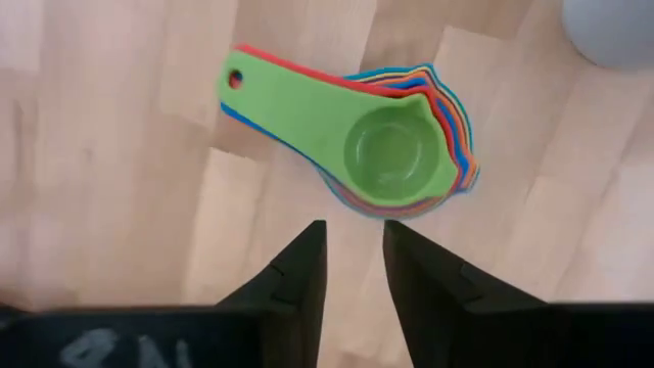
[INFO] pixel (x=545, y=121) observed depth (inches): 9.0
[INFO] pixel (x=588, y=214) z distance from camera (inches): 9.3
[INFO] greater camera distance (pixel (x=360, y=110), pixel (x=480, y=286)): pixel (x=360, y=110)
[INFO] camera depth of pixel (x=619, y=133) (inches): 8.8
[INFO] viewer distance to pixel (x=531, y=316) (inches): 1.7
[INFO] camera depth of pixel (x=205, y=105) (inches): 9.7
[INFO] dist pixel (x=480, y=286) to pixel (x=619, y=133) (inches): 9.5
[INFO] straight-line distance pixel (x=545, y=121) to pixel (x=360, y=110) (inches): 5.8
